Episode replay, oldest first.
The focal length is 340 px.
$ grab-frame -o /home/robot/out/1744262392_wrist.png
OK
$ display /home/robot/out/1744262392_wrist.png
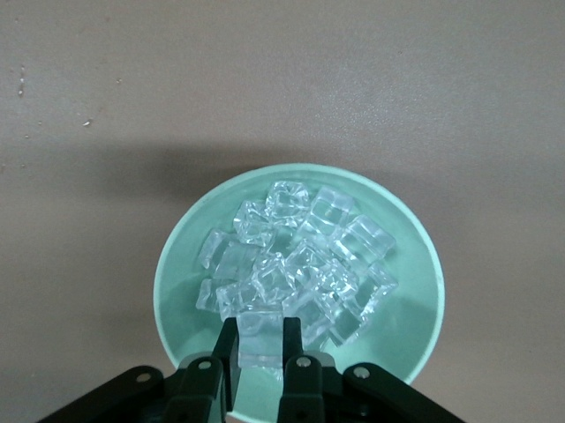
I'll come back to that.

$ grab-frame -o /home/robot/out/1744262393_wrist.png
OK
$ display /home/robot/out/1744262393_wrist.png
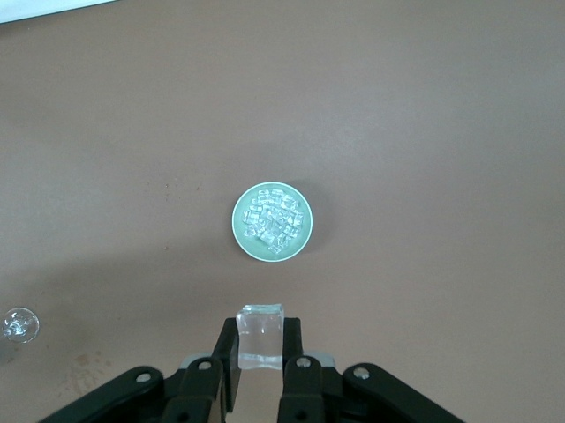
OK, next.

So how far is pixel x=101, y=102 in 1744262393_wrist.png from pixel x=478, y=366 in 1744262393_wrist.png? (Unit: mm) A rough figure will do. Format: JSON {"value_mm": 850}
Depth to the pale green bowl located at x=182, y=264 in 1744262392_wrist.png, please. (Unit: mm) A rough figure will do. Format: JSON {"value_mm": 177}
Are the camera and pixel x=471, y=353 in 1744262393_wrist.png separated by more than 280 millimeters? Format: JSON {"value": true}
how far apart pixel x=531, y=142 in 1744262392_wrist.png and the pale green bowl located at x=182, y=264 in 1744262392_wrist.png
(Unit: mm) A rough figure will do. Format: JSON {"value_mm": 205}
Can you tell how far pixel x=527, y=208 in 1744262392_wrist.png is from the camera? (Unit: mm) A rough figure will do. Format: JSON {"value_mm": 199}
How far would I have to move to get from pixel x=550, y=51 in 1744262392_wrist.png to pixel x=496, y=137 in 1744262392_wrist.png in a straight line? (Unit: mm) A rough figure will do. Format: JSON {"value_mm": 51}
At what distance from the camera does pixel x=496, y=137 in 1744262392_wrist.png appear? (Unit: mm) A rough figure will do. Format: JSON {"value_mm": 192}
